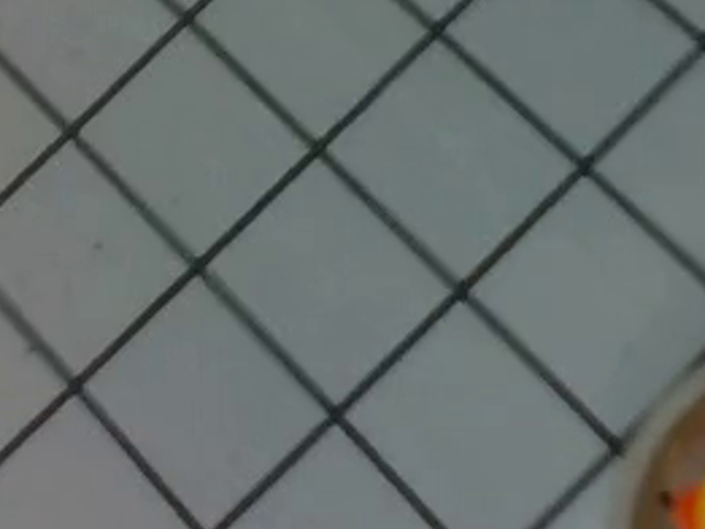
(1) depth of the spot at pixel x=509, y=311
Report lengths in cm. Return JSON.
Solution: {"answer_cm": 36.8}
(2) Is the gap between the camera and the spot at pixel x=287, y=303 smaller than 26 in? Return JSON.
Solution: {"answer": true}
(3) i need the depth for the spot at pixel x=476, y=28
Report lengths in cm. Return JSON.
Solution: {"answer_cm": 38.7}
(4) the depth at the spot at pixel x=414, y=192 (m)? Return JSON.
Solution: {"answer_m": 0.378}
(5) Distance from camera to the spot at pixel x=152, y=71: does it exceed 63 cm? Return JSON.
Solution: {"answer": false}
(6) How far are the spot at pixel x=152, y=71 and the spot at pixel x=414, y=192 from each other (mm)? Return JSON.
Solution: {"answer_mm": 76}
